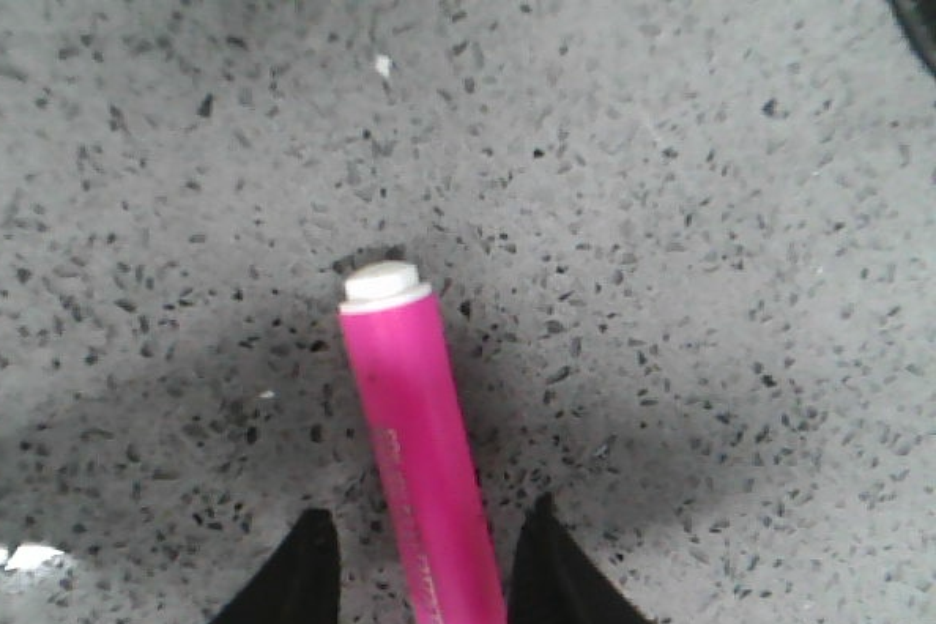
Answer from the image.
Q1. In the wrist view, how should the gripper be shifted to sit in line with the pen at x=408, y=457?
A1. 0.3 cm to the left, then 1.2 cm up.

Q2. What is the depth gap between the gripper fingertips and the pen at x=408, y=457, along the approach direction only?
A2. 1.2 cm.

